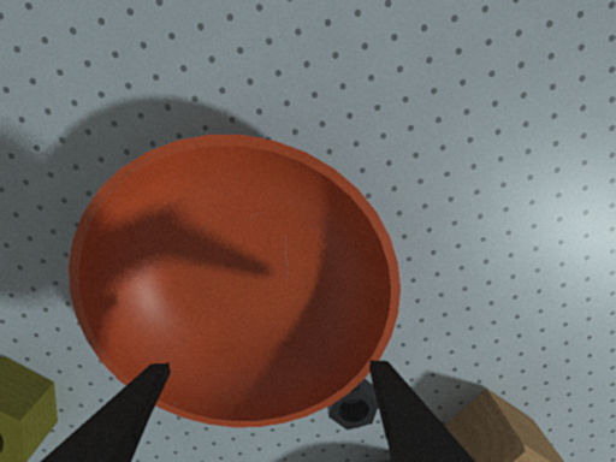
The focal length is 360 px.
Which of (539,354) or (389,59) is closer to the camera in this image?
(389,59)

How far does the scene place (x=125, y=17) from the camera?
0.111 m

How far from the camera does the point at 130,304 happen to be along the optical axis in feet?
0.423

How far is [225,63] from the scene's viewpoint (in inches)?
4.54

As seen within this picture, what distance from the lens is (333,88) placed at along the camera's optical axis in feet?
0.389

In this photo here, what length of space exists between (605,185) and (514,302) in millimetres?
54

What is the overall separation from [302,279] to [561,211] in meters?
0.100

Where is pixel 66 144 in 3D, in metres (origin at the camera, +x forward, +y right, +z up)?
(0.123, -0.082, 0.029)

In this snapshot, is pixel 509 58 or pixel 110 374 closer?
pixel 509 58

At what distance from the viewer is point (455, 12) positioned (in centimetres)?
11.2

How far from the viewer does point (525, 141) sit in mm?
125

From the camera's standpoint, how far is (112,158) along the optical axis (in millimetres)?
125

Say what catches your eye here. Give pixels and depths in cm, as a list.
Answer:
- cube (499, 432): 14.2 cm
- nut (356, 409): 15.8 cm
- bowl (235, 279): 13.6 cm

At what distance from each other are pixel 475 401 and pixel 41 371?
0.188 metres

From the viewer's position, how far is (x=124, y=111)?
0.392 ft

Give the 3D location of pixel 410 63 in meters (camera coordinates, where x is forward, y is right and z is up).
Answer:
(0.116, 0.033, 0.054)
